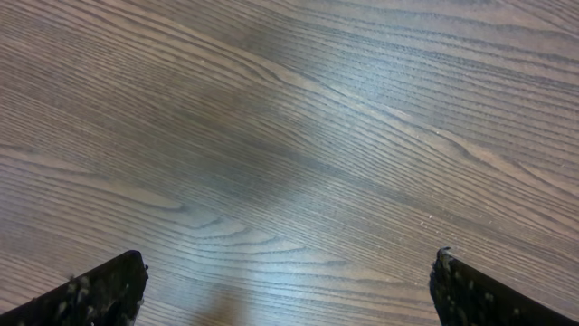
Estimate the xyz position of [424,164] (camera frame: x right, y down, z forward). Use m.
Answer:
(0.133, 0.001, 0.291)

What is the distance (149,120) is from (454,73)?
289 mm

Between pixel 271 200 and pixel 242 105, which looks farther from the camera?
pixel 271 200

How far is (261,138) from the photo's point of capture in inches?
11.13

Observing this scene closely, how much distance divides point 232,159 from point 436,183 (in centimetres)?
20.6

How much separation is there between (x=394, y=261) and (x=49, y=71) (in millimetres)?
386

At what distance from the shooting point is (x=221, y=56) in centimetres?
26.5

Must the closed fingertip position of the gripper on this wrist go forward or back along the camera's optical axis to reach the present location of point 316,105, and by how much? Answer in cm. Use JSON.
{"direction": "forward", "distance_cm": 18.1}

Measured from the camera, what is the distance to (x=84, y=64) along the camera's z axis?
10.40 inches

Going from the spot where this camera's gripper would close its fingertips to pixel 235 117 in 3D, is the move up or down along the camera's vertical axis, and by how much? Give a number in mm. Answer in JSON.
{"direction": "up", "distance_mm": 77}

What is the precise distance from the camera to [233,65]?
0.267 metres

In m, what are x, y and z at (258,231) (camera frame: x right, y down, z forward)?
(-0.034, 0.070, 0.306)

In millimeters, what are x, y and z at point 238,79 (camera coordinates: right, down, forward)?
(-48, -77, 269)

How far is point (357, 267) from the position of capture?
1.043 ft

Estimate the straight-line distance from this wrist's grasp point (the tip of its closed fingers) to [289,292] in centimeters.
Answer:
25.3

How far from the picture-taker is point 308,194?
297 mm

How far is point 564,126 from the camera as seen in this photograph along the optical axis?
0.284 m

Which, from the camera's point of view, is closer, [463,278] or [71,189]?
[463,278]

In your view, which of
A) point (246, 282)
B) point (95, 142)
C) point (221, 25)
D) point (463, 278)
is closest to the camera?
point (463, 278)

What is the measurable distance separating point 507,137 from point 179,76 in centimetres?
32.0

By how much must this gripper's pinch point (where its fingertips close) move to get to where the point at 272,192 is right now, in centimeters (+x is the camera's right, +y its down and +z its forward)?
(-1.7, -0.5, 20.1)

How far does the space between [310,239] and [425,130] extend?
158 millimetres

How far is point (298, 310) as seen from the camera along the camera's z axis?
0.330 m

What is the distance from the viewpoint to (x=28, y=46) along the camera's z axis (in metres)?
0.260

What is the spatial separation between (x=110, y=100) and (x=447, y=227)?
358mm

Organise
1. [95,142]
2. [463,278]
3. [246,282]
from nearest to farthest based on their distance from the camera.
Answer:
[463,278] → [95,142] → [246,282]

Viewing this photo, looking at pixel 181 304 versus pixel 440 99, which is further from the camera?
pixel 181 304
